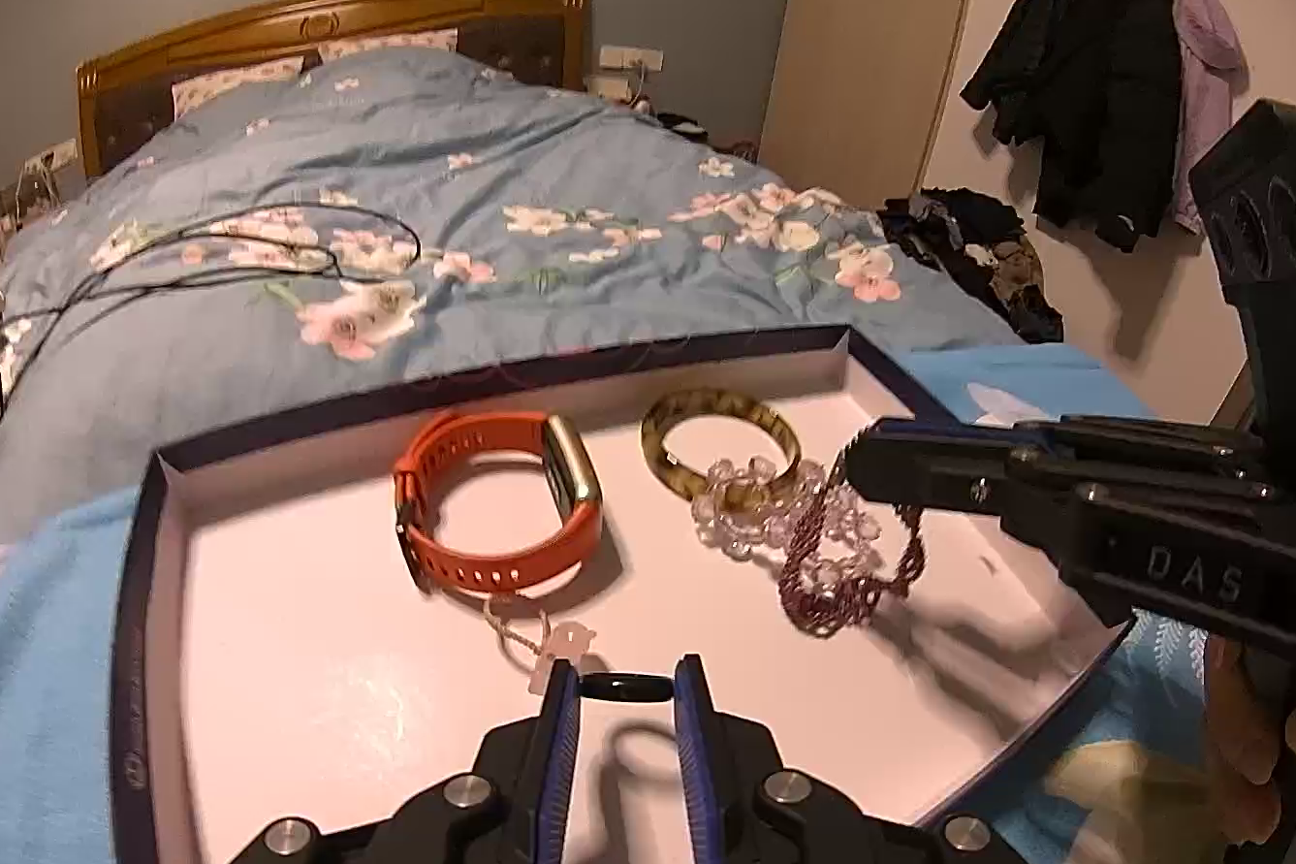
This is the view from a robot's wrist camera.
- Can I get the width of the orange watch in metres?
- Roughly 0.060m
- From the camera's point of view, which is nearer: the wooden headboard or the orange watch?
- The orange watch
